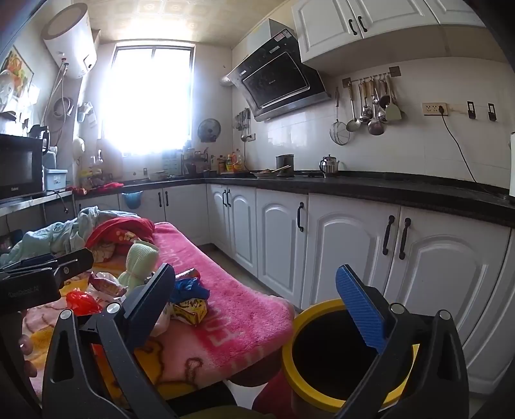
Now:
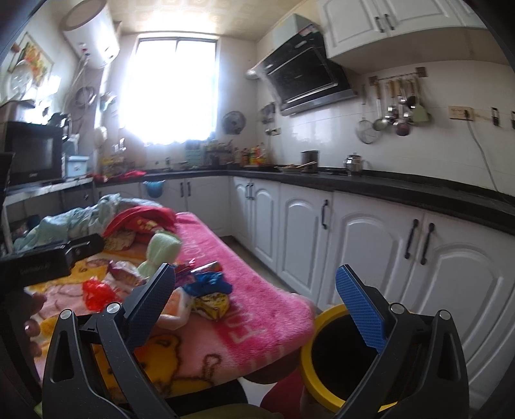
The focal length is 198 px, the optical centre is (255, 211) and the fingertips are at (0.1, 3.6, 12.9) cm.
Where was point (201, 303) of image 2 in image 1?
[180, 309]
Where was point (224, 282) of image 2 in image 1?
[201, 288]
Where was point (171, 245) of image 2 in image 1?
[148, 254]
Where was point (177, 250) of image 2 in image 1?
[154, 259]
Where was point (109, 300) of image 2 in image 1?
[93, 310]
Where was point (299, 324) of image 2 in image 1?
[277, 325]
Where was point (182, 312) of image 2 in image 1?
[162, 318]
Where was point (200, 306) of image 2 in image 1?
[179, 312]
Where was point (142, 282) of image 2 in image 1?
[122, 291]
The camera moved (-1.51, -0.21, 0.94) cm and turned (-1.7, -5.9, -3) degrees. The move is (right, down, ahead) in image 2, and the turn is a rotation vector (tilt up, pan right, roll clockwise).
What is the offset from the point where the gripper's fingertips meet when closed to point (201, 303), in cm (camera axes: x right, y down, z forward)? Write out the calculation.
In image 1: (180, 309)
Lens distortion: too large to triangulate
Depth by eye: about 28.1 cm
Right of the camera: about -8.6 cm
Down from the camera: about 14.6 cm
Offset = (right, down, depth) - fingertips = (-8.6, 14.6, 28.1) - (0.1, 3.6, 12.9) = (-8.7, 11.0, 15.2) cm
Between the fingers? no
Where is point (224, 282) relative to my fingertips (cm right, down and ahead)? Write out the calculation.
In image 1: (201, 288)
Lens distortion: small
Corrected for the turn = (201, 288) rotated by (1.7, 5.9, 3) degrees = (219, 277)
Disparity in x = 219 - 224 = -5 px, too small to triangulate
Depth by eye: about 30.7 cm
Right of the camera: about -5.1 cm
Down from the camera: about 11.5 cm
Offset = (right, down, depth) - fingertips = (-5.1, 11.5, 30.7) - (0.1, 3.6, 12.9) = (-5.2, 7.9, 17.8) cm
Between the fingers? no
